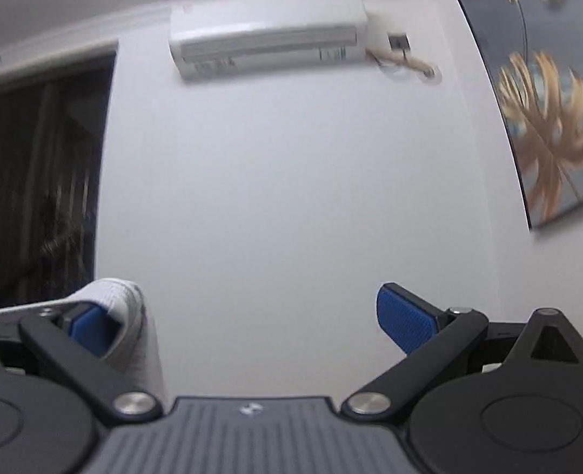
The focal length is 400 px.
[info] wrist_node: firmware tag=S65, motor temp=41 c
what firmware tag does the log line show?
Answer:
S65
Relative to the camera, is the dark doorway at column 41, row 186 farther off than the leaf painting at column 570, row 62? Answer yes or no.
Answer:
Yes
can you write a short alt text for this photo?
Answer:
a view up a plain pale wall in a room, with robot gripper fingers along the bottom edge.
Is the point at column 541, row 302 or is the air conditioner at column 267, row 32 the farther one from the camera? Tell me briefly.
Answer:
That would be the air conditioner at column 267, row 32.
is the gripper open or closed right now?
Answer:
it's open, with the two blue-padded fingers spread wide apart.
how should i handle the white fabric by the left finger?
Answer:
pinch it gently and lift it slowly so it doesn't snag on the gripper's linkage.
